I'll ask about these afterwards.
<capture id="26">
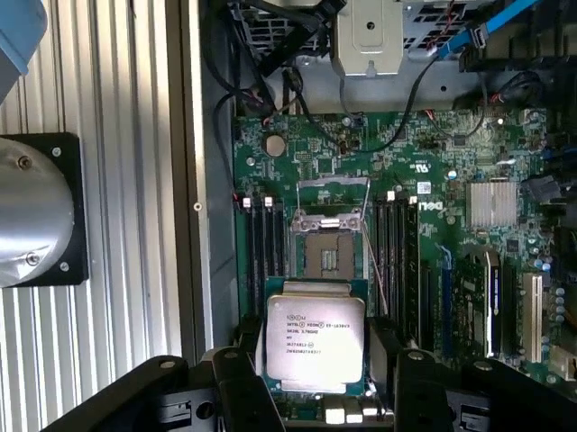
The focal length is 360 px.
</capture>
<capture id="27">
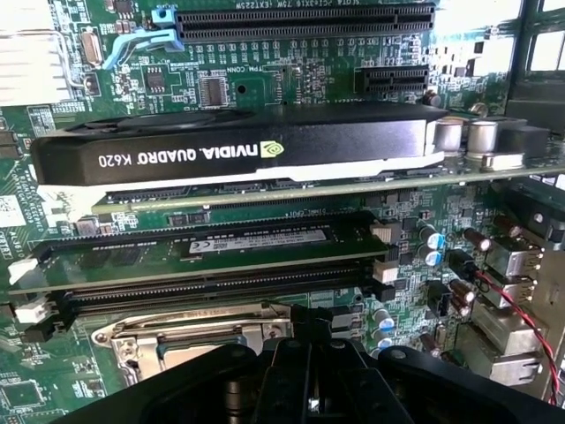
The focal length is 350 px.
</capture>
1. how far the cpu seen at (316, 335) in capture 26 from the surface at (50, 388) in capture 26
Close to 395 millimetres.
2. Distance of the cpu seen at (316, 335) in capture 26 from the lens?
140 millimetres.
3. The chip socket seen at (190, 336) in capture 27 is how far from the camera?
About 166 millimetres from the camera.
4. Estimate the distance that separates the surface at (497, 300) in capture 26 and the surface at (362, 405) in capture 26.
166 millimetres
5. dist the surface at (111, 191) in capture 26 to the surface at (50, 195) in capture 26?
roughly 55 millimetres
